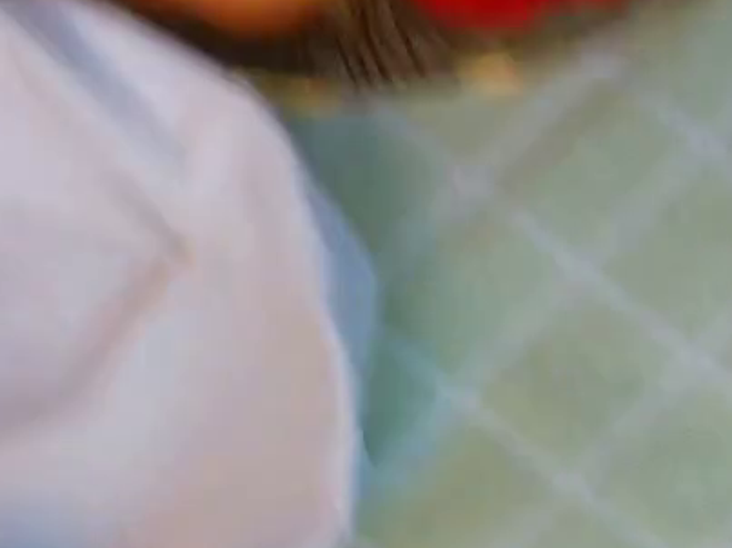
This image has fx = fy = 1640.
Query: Measure the straight-line distance from the spot at 540,545 to the spot at 464,195. I need it in centimetres. No need to be exact. Answer in JSON.
Result: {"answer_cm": 10}
Query: Measure the straight-line distance from the spot at 589,429 to the spot at 565,127. I need it in centimetres. No need to be exact. Answer in JSON.
Result: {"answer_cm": 9}
Query: Measure the straight-line distance from the spot at 636,528 to the spot at 296,193. I need it in centimetres. No need to be exact. Answer in JSON.
Result: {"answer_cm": 13}
